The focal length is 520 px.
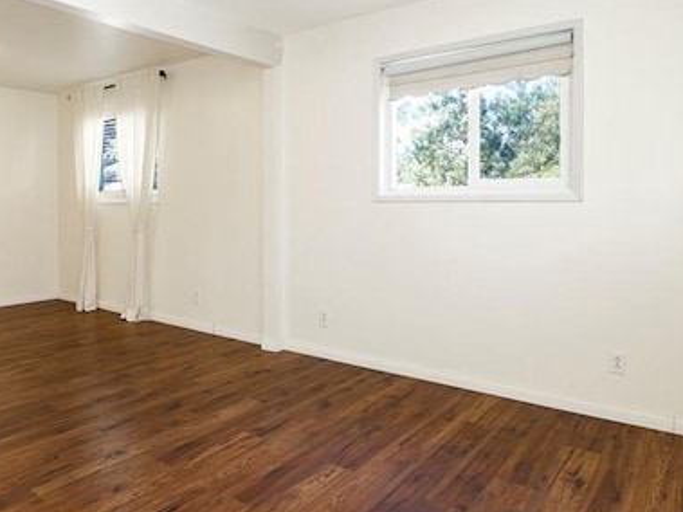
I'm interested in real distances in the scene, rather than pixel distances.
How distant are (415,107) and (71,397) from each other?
117 inches

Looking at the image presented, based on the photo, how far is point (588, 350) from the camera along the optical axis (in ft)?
10.5

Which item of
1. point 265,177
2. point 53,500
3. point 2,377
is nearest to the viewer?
point 53,500

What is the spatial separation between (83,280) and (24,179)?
153cm

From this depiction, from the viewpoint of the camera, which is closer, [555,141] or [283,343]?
[555,141]

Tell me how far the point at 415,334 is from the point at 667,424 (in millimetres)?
1393

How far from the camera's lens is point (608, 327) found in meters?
3.14

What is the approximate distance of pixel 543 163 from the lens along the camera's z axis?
330 cm

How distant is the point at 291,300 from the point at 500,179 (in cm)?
185

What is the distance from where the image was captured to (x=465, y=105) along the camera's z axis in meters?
3.52

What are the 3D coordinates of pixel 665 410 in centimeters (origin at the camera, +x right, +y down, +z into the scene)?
(164, 77, 305)

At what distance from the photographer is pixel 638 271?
303 centimetres

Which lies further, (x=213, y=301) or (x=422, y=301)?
(x=213, y=301)

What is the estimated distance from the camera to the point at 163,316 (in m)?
5.17

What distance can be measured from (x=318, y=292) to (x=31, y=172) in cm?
421

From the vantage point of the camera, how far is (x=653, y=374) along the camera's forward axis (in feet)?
10.0

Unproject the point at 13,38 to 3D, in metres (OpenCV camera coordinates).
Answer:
(-2.63, -1.73, 3.71)

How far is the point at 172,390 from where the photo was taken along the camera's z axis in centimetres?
331

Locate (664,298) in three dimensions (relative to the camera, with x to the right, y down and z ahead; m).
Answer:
(1.64, 0.20, 3.00)

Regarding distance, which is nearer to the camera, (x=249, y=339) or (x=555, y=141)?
(x=555, y=141)

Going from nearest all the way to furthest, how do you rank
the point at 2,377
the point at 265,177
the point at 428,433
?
1. the point at 428,433
2. the point at 2,377
3. the point at 265,177

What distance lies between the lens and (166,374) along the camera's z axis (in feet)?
11.9

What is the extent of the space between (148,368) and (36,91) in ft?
13.7
